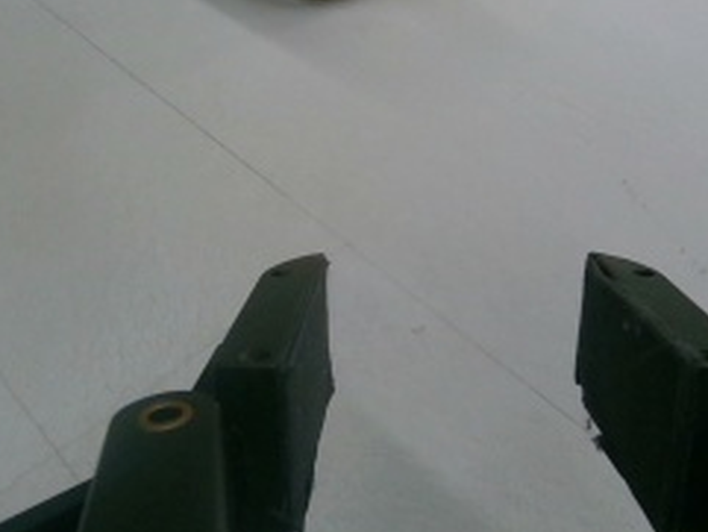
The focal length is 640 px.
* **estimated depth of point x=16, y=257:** 19 cm
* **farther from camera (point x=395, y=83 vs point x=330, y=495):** point x=395, y=83
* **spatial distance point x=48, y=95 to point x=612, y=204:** 20 cm
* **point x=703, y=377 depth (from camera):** 7 cm
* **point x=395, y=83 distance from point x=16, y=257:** 14 cm
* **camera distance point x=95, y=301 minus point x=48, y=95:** -6 cm
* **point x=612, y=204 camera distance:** 20 cm
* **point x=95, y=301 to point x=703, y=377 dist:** 15 cm
